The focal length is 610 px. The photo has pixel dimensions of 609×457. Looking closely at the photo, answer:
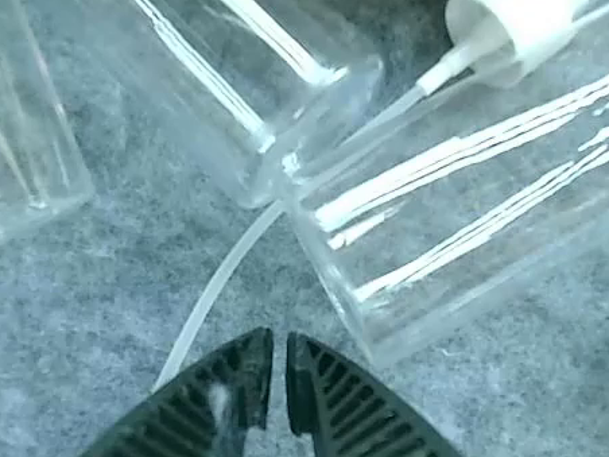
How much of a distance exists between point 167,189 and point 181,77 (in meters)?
0.027

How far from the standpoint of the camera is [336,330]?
0.134 m

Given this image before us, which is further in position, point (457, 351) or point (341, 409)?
point (457, 351)

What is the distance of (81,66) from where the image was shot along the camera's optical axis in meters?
0.144

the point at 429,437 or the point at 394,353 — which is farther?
the point at 394,353

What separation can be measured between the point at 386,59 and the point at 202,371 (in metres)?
0.082

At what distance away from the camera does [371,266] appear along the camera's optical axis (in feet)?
0.444

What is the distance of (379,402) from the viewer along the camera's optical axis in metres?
0.104

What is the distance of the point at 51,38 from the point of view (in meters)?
0.145

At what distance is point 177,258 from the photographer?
0.449 ft

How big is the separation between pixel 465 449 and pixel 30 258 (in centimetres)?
10.5

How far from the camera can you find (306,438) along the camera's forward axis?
12.9 cm

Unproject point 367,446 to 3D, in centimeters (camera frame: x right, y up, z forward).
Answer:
(1.0, -3.4, 9.4)

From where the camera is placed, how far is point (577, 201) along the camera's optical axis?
0.450 ft

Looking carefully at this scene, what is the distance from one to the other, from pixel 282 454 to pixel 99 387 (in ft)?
0.139

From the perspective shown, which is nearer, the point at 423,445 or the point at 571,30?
the point at 423,445

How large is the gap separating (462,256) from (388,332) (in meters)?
0.024

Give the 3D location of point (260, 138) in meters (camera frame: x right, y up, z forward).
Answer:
(-0.010, 0.021, 0.139)

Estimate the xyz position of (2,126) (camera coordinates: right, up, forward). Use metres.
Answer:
(-0.069, 0.023, 0.142)

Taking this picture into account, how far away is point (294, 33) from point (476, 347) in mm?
84

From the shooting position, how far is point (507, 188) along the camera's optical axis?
5.42 inches
